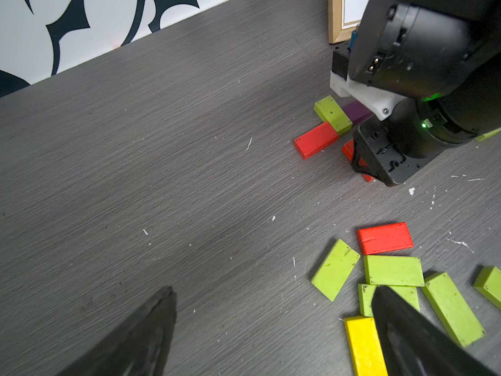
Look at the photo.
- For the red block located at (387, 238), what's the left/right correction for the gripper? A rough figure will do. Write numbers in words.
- fourteen centimetres right
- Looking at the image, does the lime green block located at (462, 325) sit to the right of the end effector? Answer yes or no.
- yes
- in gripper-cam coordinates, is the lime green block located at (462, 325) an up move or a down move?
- down
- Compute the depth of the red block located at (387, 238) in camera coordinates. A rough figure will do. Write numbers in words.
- twenty-five centimetres
